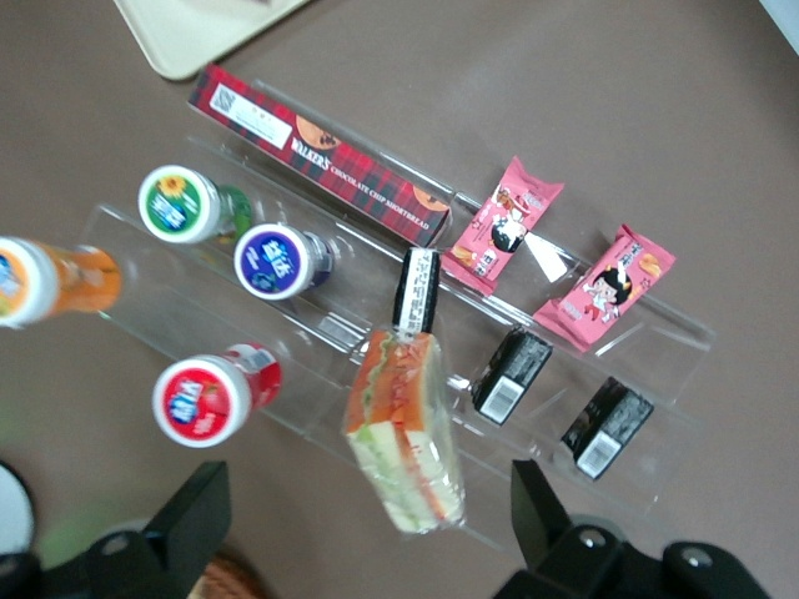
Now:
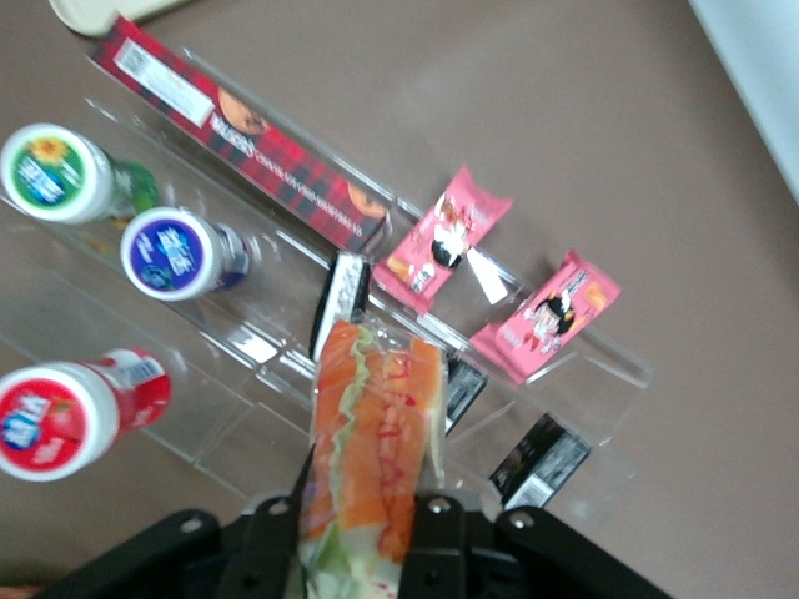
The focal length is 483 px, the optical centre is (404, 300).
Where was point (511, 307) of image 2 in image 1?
[570, 282]
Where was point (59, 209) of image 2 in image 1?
[182, 232]
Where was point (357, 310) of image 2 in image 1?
[431, 294]
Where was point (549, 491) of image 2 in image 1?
[617, 445]
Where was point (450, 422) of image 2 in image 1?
[520, 389]
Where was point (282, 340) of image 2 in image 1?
[366, 327]
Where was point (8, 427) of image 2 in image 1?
[174, 406]
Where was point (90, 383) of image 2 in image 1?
[229, 370]
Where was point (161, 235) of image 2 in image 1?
[265, 246]
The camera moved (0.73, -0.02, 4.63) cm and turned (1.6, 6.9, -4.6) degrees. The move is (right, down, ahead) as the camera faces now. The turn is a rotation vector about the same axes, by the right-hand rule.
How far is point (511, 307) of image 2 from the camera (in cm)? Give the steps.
In image 1: (570, 282)
Lens distortion: small
Corrected for the turn = (570, 282) rotated by (-1.6, -6.9, 4.6) degrees = (508, 307)
Shift in x = 508 - 511 = -3 px, too small to triangulate
Depth ≈ 46.3 cm
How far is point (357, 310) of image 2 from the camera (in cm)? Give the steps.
In image 1: (431, 294)
Lens distortion: small
Corrected for the turn = (431, 294) rotated by (-1.6, -6.9, 4.6) degrees = (373, 307)
Shift in x = 373 - 357 = 16 px
Pixels from centre = 373 - 404 = -31 px
Depth = (focal length × move right - pixels from centre × move ahead) / shift = (483 × 0.73 - (-31) × 4.63) / 16 = (352.59 - (-143.53)) / 16 = 496.12 / 16 = 31.0 cm
